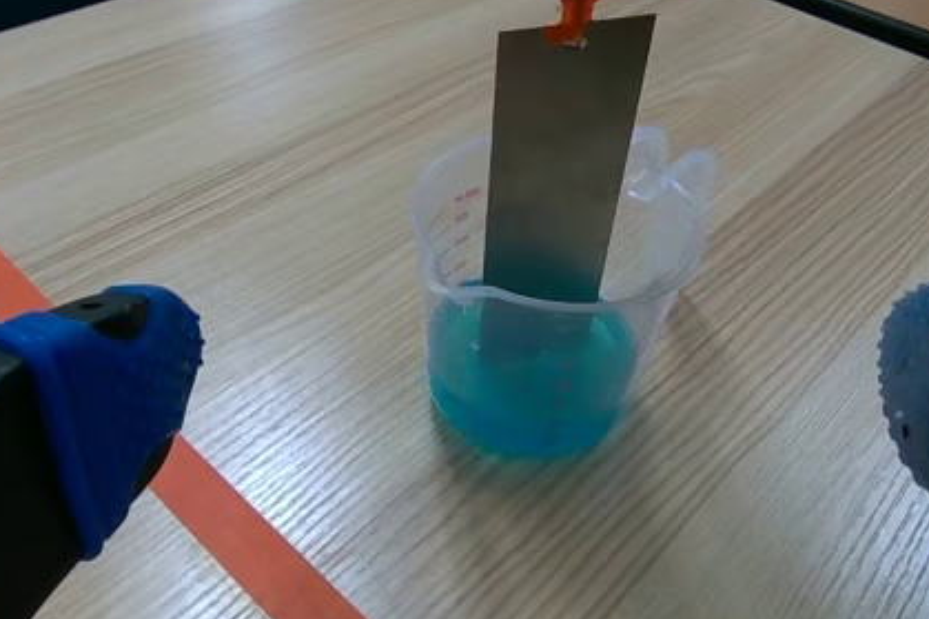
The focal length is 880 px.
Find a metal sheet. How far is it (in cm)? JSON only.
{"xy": [566, 100], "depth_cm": 23.2}
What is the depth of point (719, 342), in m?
0.359
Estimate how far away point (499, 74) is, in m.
0.224
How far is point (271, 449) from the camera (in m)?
0.303
